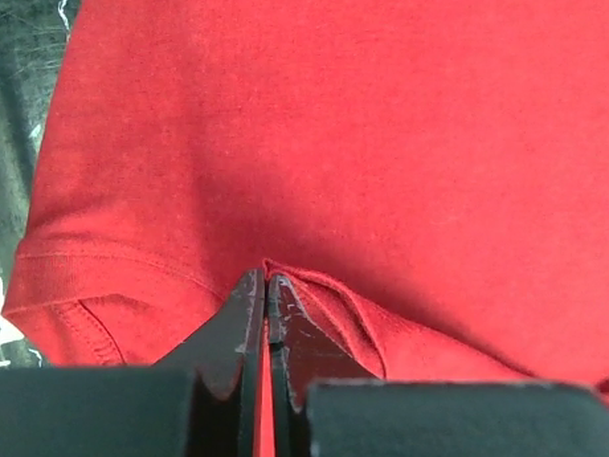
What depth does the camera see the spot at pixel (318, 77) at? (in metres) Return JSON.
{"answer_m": 0.197}
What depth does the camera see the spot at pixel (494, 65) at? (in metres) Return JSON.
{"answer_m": 0.211}
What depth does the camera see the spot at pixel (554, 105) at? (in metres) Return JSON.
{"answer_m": 0.223}
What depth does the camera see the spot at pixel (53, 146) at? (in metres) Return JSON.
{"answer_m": 0.182}
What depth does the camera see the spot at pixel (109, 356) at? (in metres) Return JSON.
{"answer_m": 0.214}
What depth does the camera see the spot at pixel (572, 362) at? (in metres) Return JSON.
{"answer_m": 0.276}
